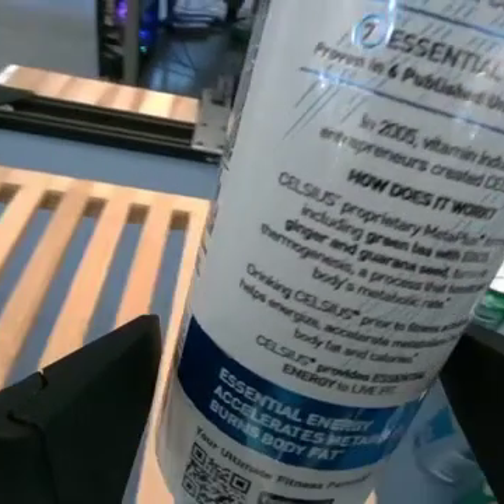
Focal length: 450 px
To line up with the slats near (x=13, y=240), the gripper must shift left.
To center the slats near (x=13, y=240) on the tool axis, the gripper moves 5.6 inches to the left and 0.8 inches down.
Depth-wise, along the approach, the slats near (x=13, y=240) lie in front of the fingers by 5.4 inches.
